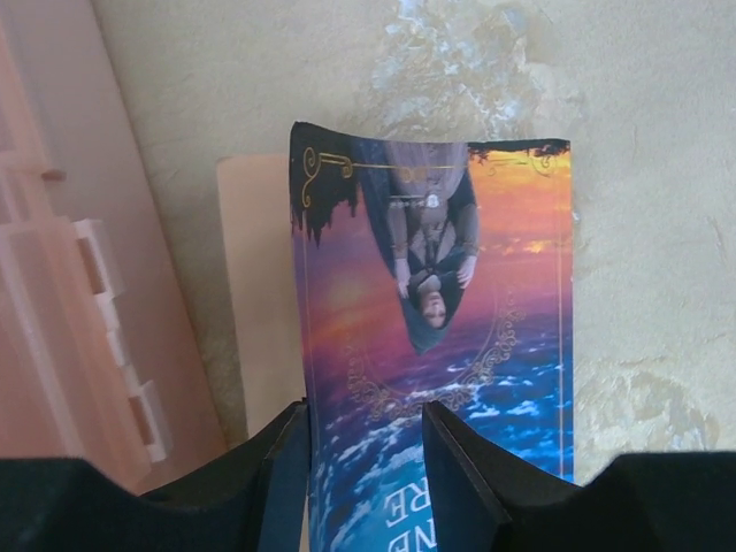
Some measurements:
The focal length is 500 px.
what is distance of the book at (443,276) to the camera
I'd say 0.210 metres.

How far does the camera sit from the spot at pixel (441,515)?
0.108 metres.

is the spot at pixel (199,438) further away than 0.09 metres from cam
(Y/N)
Y

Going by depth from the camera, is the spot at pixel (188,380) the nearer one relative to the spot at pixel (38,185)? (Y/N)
N

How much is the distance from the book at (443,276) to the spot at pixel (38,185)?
About 0.144 metres.

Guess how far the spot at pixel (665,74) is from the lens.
Maybe 0.228 metres.

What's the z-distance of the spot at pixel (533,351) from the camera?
Its depth is about 0.224 metres.

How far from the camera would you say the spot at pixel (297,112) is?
The spot at pixel (297,112) sits about 0.227 metres away.

